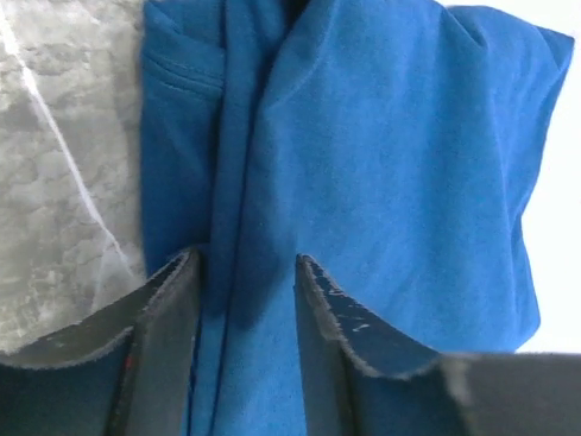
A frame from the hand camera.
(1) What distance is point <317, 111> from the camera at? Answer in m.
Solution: 0.146
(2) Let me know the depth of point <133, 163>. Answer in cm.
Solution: 13.4
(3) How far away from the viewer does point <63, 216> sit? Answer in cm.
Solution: 12.4
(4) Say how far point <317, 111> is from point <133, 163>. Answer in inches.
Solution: 2.3
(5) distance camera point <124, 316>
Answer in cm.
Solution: 9.0
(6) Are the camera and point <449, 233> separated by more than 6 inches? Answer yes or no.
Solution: Yes.
